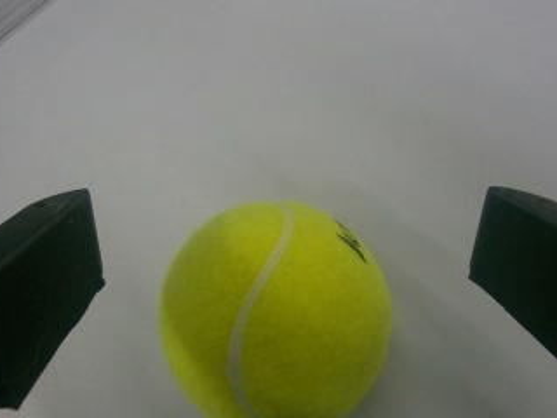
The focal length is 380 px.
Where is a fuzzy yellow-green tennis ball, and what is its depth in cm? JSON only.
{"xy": [275, 307], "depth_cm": 8.7}
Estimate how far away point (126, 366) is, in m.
0.151
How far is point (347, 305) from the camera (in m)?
0.091
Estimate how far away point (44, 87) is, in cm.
22.4
